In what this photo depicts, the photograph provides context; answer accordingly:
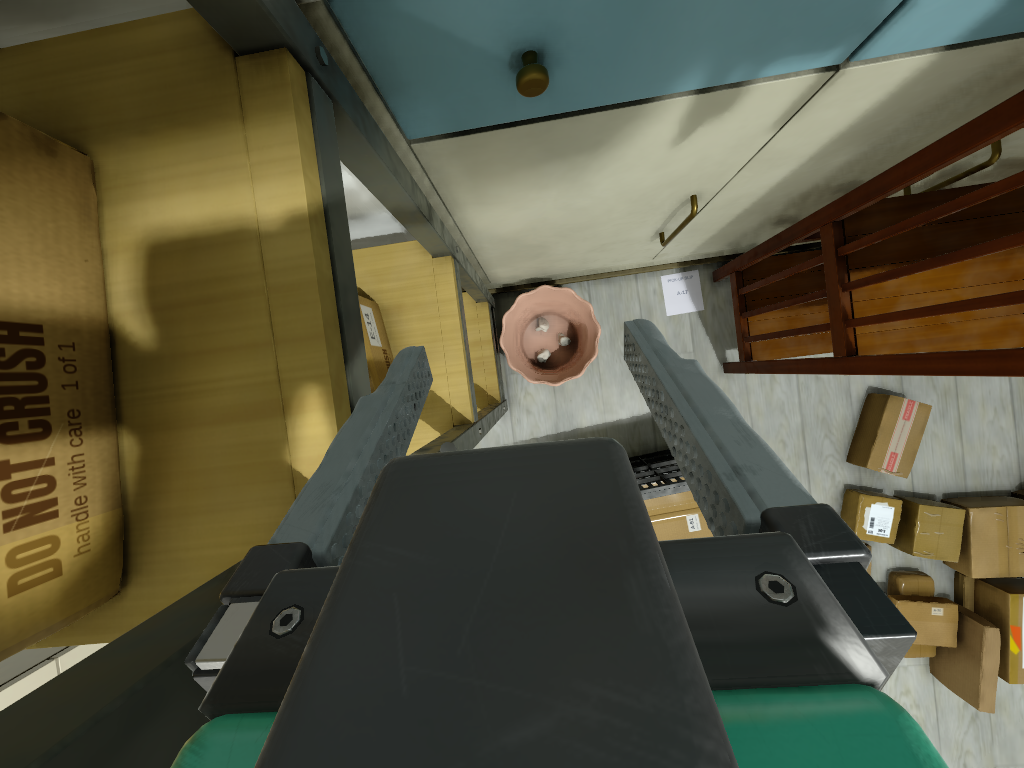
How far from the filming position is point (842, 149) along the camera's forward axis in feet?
1.765

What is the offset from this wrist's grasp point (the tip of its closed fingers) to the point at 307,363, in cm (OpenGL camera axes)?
(-11.7, -0.2, -5.2)

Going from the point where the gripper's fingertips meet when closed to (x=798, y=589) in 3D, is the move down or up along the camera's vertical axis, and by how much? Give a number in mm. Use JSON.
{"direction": "down", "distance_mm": 40}

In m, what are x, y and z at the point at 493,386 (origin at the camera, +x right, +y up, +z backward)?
(-0.046, -0.006, -1.009)

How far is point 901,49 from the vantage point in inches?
14.10

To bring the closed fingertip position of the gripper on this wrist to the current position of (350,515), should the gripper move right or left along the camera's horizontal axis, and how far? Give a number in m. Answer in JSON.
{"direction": "left", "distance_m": 0.042}

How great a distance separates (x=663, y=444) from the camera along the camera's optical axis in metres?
1.119

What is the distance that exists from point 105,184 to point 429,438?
1.468ft

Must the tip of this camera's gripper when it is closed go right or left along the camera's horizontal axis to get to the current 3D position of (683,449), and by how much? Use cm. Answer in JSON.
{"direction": "right", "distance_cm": 3.9}

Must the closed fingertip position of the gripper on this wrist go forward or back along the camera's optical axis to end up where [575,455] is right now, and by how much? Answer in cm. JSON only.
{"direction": "back", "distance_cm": 12.1}

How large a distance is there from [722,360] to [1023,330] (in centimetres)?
52.2

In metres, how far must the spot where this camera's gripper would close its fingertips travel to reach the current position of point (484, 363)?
0.845

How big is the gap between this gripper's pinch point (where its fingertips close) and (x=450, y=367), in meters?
0.453

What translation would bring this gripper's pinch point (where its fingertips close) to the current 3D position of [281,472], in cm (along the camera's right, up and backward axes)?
(-13.3, -6.2, -5.5)

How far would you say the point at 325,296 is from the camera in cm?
22.5

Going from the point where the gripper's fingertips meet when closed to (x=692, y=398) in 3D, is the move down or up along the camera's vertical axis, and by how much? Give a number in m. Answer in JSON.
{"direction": "down", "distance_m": 0.017}

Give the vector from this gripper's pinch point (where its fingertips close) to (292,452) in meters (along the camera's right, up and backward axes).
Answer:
(-0.126, -0.051, -0.055)

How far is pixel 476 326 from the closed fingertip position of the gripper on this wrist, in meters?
0.854

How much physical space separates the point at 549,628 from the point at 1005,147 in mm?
994

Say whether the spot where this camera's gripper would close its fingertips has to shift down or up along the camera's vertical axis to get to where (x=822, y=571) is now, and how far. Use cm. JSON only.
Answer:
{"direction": "down", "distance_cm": 4.3}
